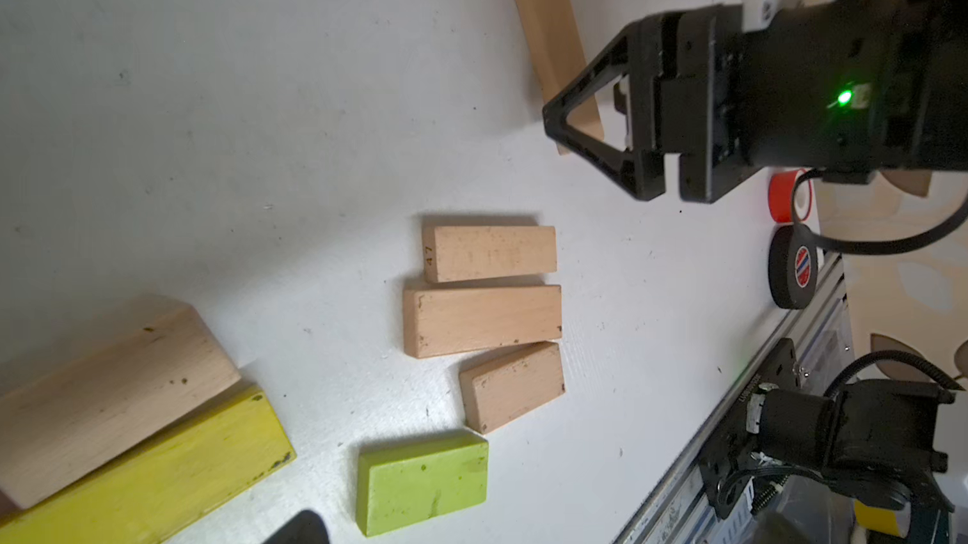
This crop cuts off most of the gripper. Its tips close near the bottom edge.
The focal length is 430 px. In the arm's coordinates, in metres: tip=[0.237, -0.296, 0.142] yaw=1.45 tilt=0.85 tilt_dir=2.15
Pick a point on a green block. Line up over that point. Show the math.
Green block: pixel (421, 481)
Spot straight below the gripper: (355, 424)
Error right in the picture ≈ 0.025 m
Error up in the picture ≈ -0.025 m
Picture right, in the arm's axes = (cos(yaw), sin(yaw)) = (cos(1.45), sin(1.45)) = (0.121, 0.993)
Picture up, in the arm's axes = (-sin(yaw), cos(yaw)) = (-0.993, 0.121)
Move = error right * picture right + error up * picture up = 0.025 * (0.121, 0.993) + (-0.025) * (-0.993, 0.121) = (0.028, 0.022) m
Target = tip + move = (0.237, -0.296) + (0.028, 0.022) = (0.265, -0.274) m
Length of the move = sqrt(0.028^2 + 0.022^2) = 0.036 m
Lined up already (within 0.02 m)? 0.036 >= 0.02, so no
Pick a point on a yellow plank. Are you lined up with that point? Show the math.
Yellow plank: pixel (233, 430)
Spot straight below the gripper: (355, 424)
Error right in the picture ≈ -0.045 m
Error up in the picture ≈ 0.008 m
Picture right, in the arm's axes = (cos(yaw), sin(yaw)) = (cos(1.45), sin(1.45)) = (0.121, 0.993)
Picture up, in the arm's axes = (-sin(yaw), cos(yaw)) = (-0.993, 0.121)
Move = error right * picture right + error up * picture up = -0.045 * (0.121, 0.993) + 0.008 * (-0.993, 0.121) = (-0.013, -0.044) m
Target = tip + move = (0.237, -0.296) + (-0.013, -0.044) = (0.224, -0.340) m
Length of the move = sqrt((-0.013)^2 + (-0.044)^2) = 0.046 m
Lined up (within 0.02 m)? 0.046 >= 0.02, so no
